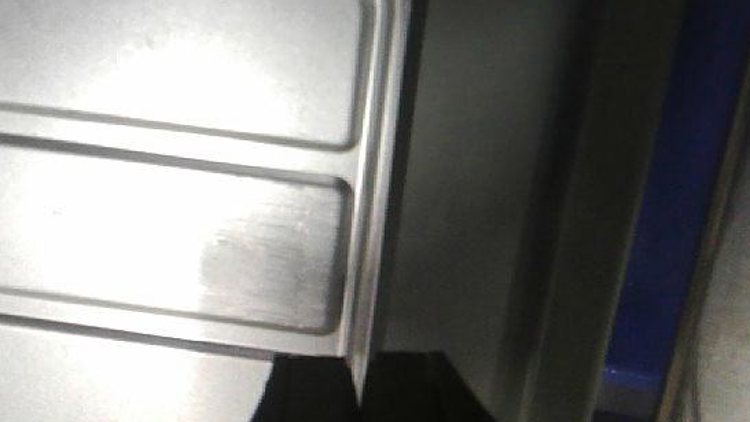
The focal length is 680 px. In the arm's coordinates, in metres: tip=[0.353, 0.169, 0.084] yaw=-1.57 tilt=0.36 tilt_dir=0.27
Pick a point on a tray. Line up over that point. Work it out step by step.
Tray: at (120, 226)
Spot straight below the gripper: (351, 386)
Gap right in the image ≈ -0.057 m
Gap up in the image ≈ 0.027 m
Image right, in the arm's axes = (cos(yaw), sin(yaw)) = (cos(-1.57), sin(-1.57)) = (0.001, -1.000)
Image up, in the arm's axes = (-sin(yaw), cos(yaw)) = (1.000, 0.001)
Move = gap right × image right + gap up × image up = -0.057 × (0.001, -1.000) + 0.027 × (1.000, 0.001) = (0.027, 0.057) m
New position = tip + move = (0.353, 0.169) + (0.027, 0.057) = (0.380, 0.226) m
Distance to move = √(0.027² + 0.057²) = 0.063 m
Lined up already (within 0.02 m)? 0.063 ≥ 0.02, so no
